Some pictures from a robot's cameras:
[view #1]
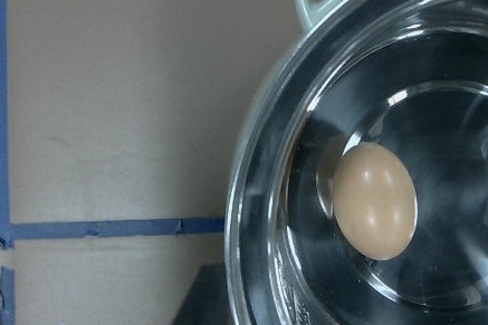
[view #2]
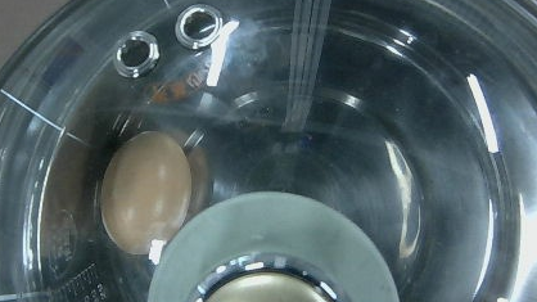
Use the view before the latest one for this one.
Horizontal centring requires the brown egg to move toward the left.
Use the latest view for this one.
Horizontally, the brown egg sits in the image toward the left.
